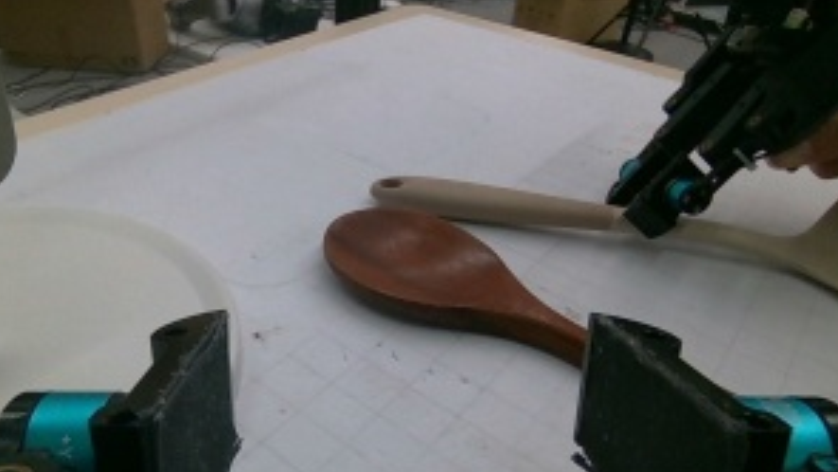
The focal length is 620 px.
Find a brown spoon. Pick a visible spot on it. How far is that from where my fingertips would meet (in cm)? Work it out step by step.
Where the fingertips would meet: at (399, 367), depth ≈ 11.4 cm
Brown spoon: at (441, 280), depth ≈ 28.2 cm
Ahead = object depth - fingertip depth = 28.2 - 11.4 = 16.8 cm
Right of the fingertips ≈ 3.3 cm
Down from the fingertips ≈ -2.9 cm
Total distance = sqrt(ahead^2 + right^2 + down^2) = sqrt(16.8^2 + 3.3^2 + (-2.9)^2) = 17.4 cm
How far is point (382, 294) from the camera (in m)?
0.27
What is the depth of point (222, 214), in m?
0.34
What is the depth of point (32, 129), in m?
0.41
